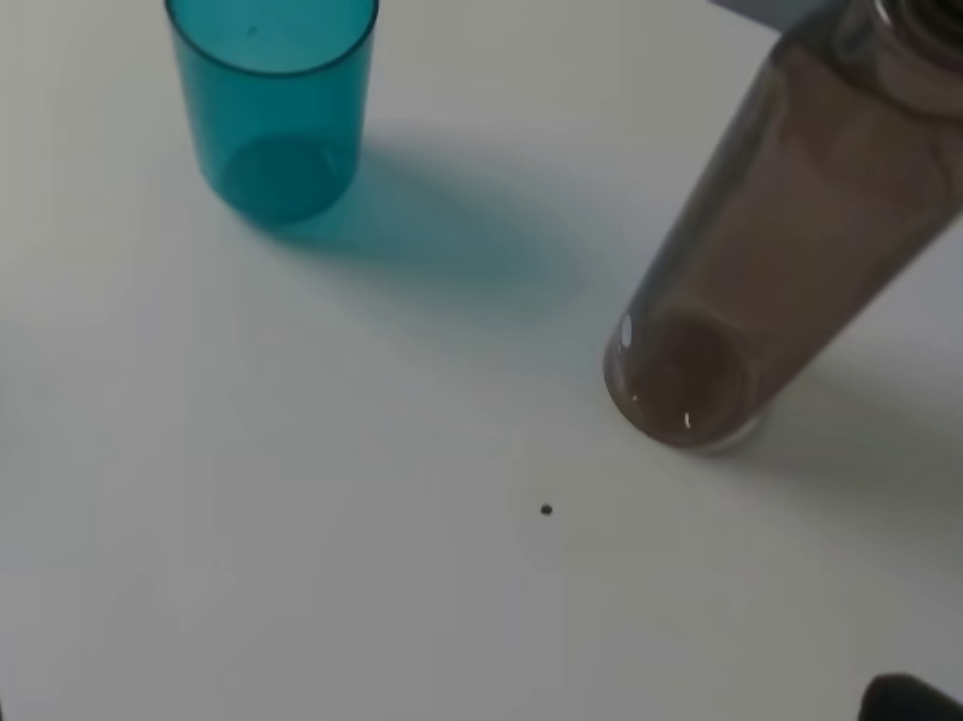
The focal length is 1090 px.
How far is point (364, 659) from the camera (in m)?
0.380
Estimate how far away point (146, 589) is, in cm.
38.2
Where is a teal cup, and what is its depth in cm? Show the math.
Position in the image: (275, 99)
Endpoints: (189, 114), (363, 114)
Size in the image = 363 - 189 = 174 px
Real size ~ 6.3 cm
Depth = focal length * real size / size in the image = 1090 * 6.3 / 174 = 39.5 cm
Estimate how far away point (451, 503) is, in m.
0.406
